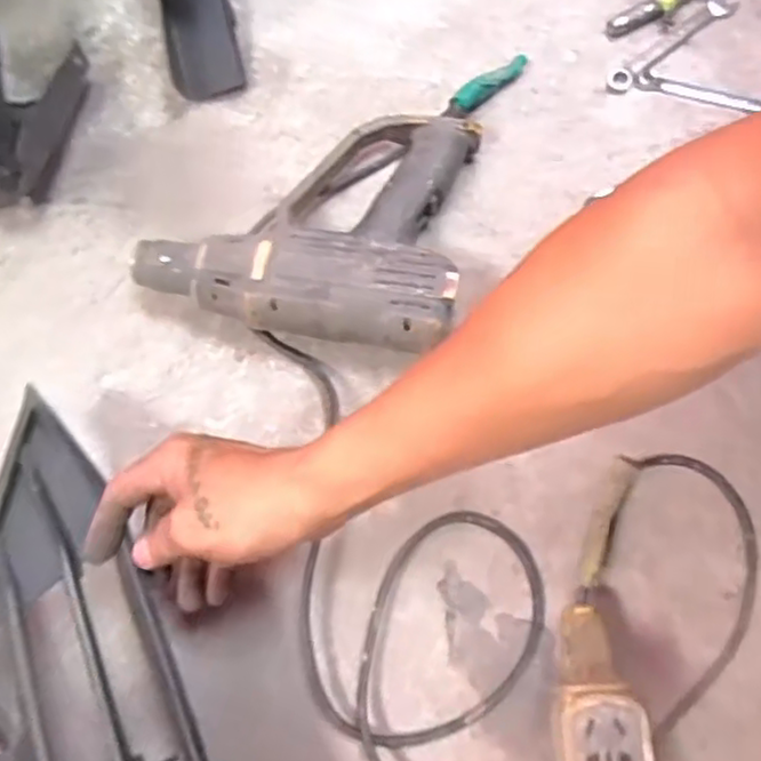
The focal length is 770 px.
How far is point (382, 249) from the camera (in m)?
0.565
